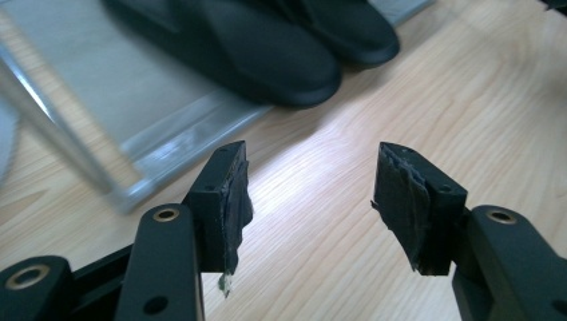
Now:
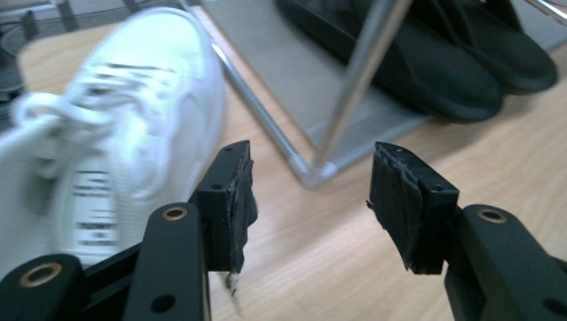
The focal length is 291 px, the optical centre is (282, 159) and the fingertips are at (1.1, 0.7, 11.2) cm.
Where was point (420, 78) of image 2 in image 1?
[247, 65]
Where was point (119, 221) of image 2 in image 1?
out of view
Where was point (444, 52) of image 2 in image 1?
[279, 33]
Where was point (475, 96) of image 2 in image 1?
[312, 78]
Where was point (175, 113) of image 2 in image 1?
out of view
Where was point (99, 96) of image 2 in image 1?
out of view
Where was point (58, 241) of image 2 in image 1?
out of view
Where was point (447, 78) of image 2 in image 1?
[279, 61]
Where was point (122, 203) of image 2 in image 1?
out of view
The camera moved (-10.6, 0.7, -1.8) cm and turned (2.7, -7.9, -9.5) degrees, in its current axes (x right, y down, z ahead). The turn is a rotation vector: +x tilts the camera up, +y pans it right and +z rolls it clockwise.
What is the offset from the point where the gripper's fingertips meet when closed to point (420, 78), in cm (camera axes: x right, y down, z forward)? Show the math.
Same point in image 1: (247, 65)
Lens distortion: small
With the camera's turn undone = (247, 65) rotated by (-2.7, 7.9, 9.5) degrees = (302, 79)
Disparity in x = 302 - 420 = -118 px
Pixels from centre = 302 - 282 = 20 px
Depth = (focal length * move right - pixels from centre * move ahead) / disparity = (291 * (-10.6) - 20 * (-1.8)) / (-118) = (-3084.6 - (-36)) / (-118) = -3048.6 / (-118) = 25.8 cm
Right of the camera ≈ 12.4 cm
Down from the camera ≈ -7.3 cm
From the fingertips = (right, down, depth) - fingertips = (12.4, -7.3, 25.8) - (1.1, 0.7, 11.2) = (11.3, -8.0, 14.6) cm
Between the fingers? no
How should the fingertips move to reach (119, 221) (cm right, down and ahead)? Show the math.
Same point in image 1: out of view, so can't triangulate
Depth by eye ≈ 14.6 cm
Right of the camera = (x - centre x) * depth / focal length = (119 - 282) * 14.6 / 291 = -8.2 cm
Down from the camera = (y - centre y) * depth / focal length = (221 - 159) * 14.6 / 291 = 3.1 cm
From the fingertips = (right, down, depth) - fingertips = (-8.2, 3.1, 14.6) - (1.1, 0.7, 11.2) = (-9.3, 2.4, 3.4) cm
Between the fingers? no
